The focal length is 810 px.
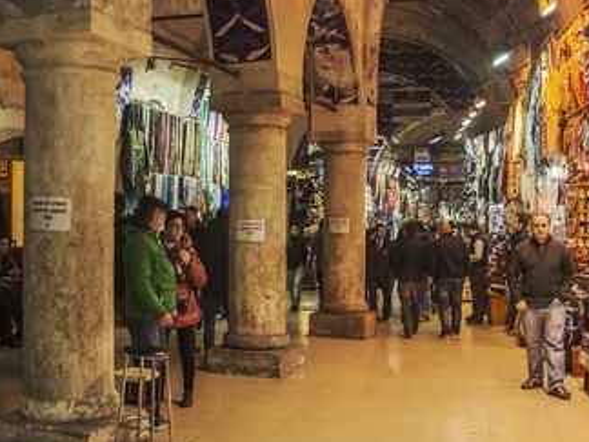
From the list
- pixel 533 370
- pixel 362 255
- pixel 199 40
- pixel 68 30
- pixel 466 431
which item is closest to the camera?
pixel 68 30

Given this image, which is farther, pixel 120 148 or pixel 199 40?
pixel 199 40

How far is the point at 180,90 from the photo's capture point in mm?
13328

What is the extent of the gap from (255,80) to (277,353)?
2.65 metres

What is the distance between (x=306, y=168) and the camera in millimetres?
20038

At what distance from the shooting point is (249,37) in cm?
785

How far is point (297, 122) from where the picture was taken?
1896 centimetres

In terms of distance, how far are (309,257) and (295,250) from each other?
1.88 m

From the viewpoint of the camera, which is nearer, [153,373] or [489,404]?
[153,373]

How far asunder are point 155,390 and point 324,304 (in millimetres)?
5409

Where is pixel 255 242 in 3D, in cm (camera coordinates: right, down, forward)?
(-38, 21, 789)

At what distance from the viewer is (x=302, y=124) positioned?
19.1 metres

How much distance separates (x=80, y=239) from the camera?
4880 mm

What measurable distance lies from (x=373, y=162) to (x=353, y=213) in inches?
737

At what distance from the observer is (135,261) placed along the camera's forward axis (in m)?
5.60

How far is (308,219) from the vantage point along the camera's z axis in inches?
764

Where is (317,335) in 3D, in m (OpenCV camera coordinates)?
(0.28, 1.46, 10.52)

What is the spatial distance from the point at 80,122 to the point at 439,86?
21.6 meters

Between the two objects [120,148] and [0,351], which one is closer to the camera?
[0,351]

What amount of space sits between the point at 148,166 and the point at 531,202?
6696 millimetres

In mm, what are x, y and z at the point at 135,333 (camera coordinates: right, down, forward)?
(-1158, 820, 5849)

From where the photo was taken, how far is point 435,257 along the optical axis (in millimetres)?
11071

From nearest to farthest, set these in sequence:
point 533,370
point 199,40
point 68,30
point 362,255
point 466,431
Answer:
1. point 68,30
2. point 466,431
3. point 533,370
4. point 362,255
5. point 199,40
